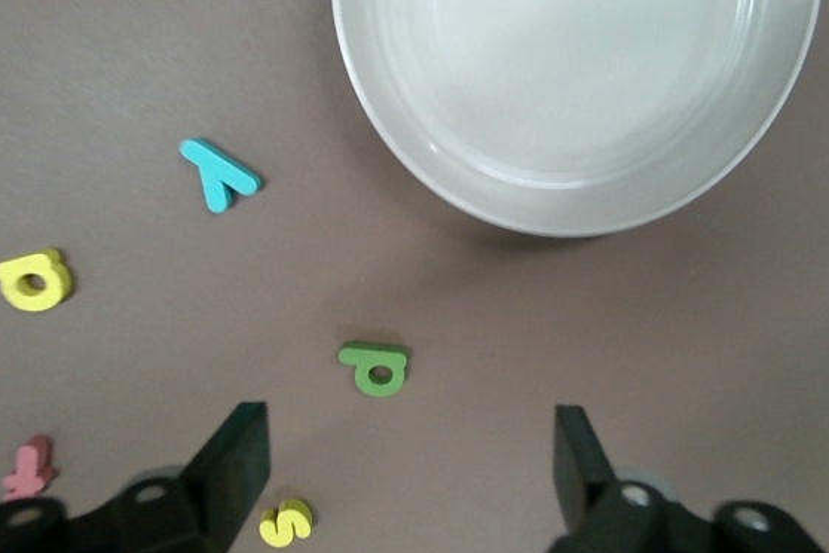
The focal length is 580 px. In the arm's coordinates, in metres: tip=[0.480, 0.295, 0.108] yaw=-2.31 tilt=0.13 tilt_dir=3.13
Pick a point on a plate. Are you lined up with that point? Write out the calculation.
Plate: pixel (574, 34)
Spot straight below the gripper: (408, 292)
Error right in the picture ≈ 0.076 m
Error up in the picture ≈ 0.118 m
Picture right, in the arm's axes = (cos(yaw), sin(yaw)) = (cos(-2.31), sin(-2.31)) = (-0.674, -0.739)
Picture up, in the arm's axes = (-sin(yaw), cos(yaw)) = (0.739, -0.674)
Move = error right × picture right + error up × picture up = 0.076 × (-0.674, -0.739) + 0.118 × (0.739, -0.674) = (0.036, -0.136) m
New position = tip + move = (0.480, 0.295) + (0.036, -0.136) = (0.516, 0.159) m
Length of the move = √(0.036² + (-0.136)²) = 0.141 m
Lined up (within 0.02 m)? 0.141 ≥ 0.02, so no
